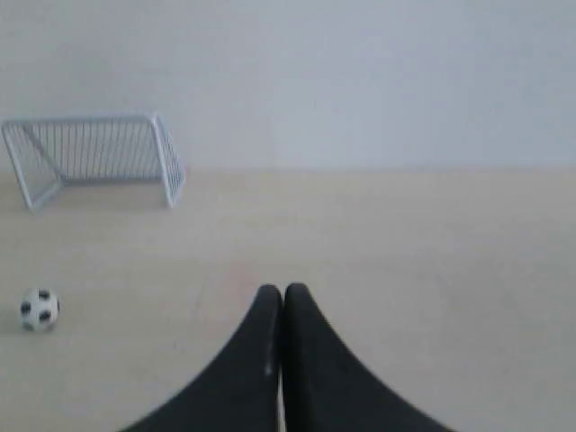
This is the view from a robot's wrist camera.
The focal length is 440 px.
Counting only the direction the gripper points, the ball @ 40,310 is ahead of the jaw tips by 25 cm.
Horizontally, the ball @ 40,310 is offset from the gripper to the left.
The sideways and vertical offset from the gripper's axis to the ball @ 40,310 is 22 cm left and 17 cm down.
